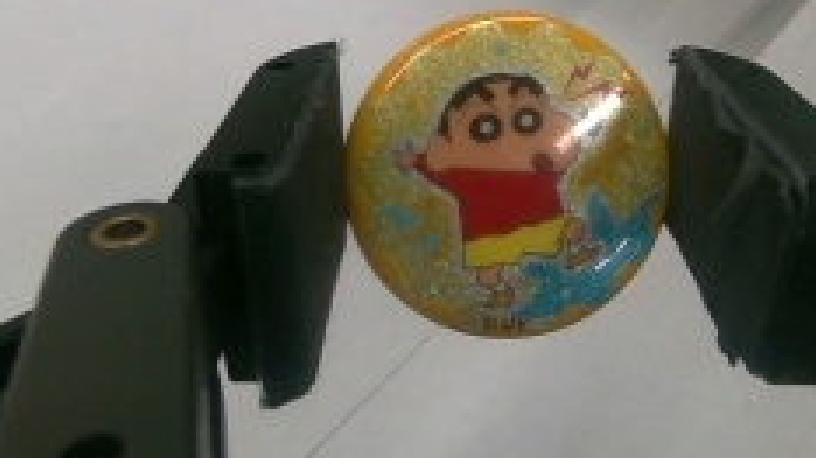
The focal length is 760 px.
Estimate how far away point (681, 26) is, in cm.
28.2
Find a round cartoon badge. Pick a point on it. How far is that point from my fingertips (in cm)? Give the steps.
Where the fingertips would meet: at (489, 145), depth ≈ 10.8 cm
Round cartoon badge: at (509, 138), depth ≈ 9.0 cm
Ahead = object depth - fingertip depth = 9.0 - 10.8 = -1.8 cm
Right of the fingertips ≈ 0.2 cm
Down from the fingertips ≈ 0.0 cm
Straight-line distance = √(ahead² + right² + down²) = √((-1.8)² + 0.2² + 0.0²) = 1.8 cm
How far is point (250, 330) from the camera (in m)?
0.080
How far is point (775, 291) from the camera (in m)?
0.078
